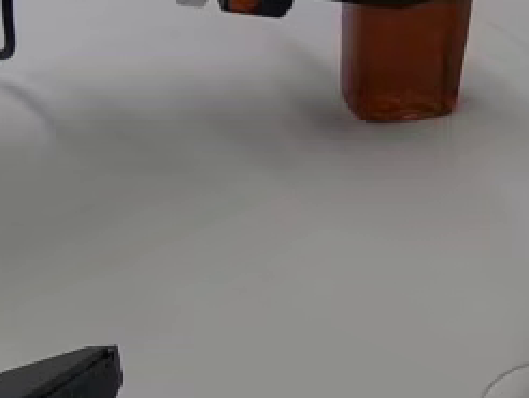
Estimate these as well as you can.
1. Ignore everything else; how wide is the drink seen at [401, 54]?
That'd be about 0.06 m.
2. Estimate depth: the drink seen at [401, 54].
Depth: 0.39 m.
